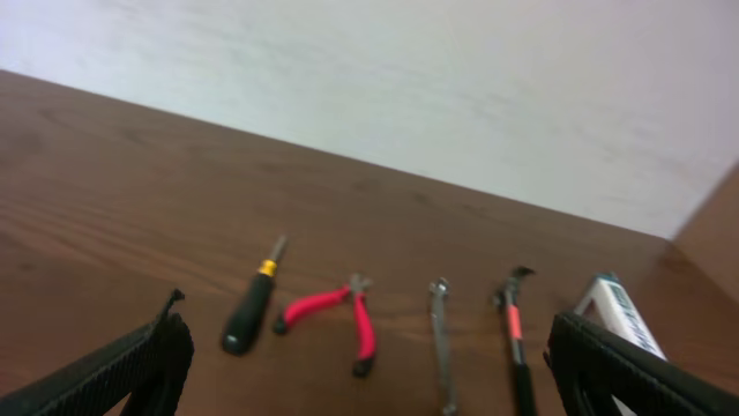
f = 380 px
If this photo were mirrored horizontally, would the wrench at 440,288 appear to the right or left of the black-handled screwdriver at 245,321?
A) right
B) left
B) left
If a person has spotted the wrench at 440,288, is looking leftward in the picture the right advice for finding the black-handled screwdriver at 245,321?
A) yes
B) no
A) yes
